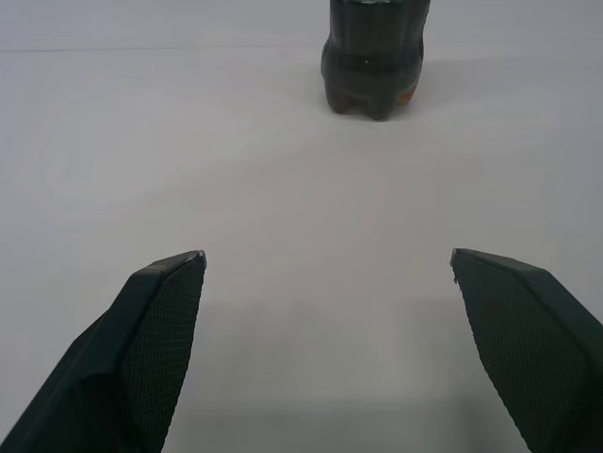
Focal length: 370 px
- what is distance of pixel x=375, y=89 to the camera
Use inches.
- 8in from the camera.
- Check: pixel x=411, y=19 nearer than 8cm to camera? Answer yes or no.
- no
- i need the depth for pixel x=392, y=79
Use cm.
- About 20cm from the camera.
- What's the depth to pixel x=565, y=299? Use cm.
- Somewhere near 7cm.
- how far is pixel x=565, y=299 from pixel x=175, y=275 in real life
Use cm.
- Straight line: 8cm.
